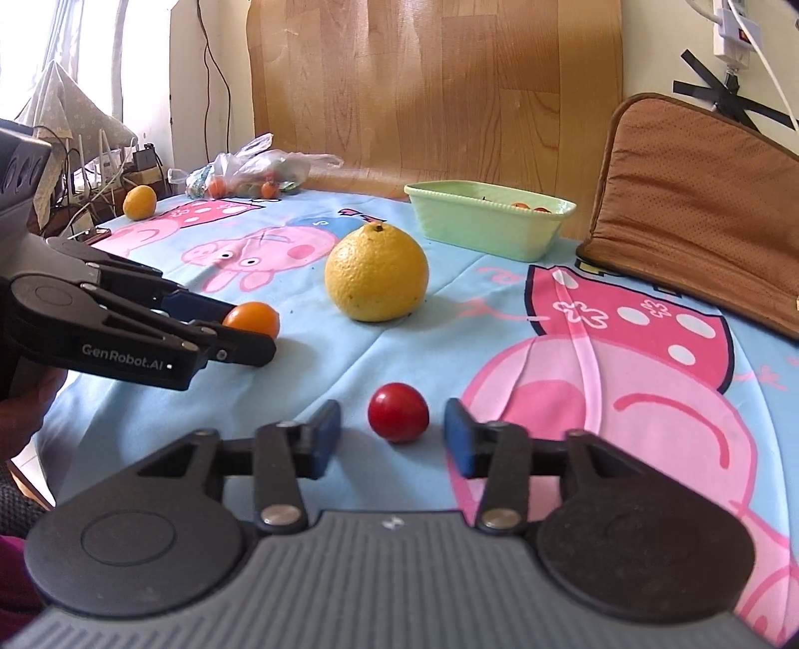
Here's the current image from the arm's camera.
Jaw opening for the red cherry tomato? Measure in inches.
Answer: 1.0 inches.
